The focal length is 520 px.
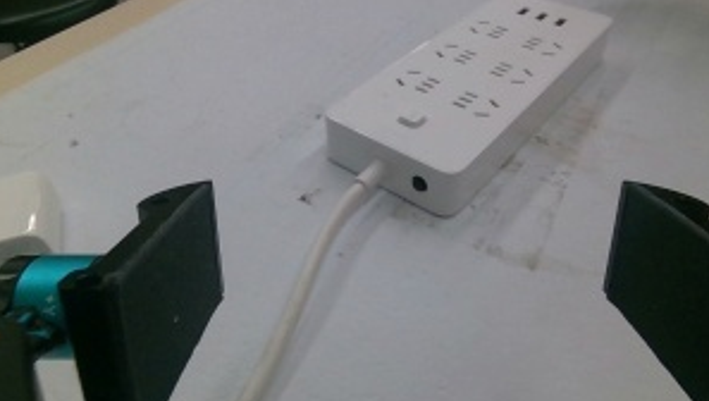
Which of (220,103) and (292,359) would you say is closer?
(292,359)

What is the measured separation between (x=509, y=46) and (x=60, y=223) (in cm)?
27.8

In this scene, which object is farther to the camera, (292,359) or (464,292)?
(464,292)

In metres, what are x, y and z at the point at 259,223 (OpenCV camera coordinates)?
(-0.048, 0.012, 0.264)

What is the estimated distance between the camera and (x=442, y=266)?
9.41 inches

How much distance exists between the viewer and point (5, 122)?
0.338 metres

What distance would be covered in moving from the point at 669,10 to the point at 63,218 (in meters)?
0.479

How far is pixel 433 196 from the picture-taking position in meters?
0.256

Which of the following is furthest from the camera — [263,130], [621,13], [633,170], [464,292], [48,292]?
[621,13]

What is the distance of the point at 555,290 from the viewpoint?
0.227m

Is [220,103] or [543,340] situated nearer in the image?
[543,340]

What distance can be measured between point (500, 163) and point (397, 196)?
0.198 feet

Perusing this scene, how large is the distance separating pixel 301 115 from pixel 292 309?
0.502 feet

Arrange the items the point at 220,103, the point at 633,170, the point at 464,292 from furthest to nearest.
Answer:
the point at 220,103 → the point at 633,170 → the point at 464,292

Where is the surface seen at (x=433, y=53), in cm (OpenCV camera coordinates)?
(5.0, -9.2, 32.5)

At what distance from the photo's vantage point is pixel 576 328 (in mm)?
213

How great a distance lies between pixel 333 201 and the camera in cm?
27.4

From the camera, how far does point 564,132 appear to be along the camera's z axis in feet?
1.020

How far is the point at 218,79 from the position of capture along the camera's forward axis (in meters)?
0.368

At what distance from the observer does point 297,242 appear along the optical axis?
0.830 ft

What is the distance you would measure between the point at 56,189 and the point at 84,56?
0.159 meters

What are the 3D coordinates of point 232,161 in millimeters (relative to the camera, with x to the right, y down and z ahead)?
(-70, -23, 301)

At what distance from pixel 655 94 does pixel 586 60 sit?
5.2 centimetres
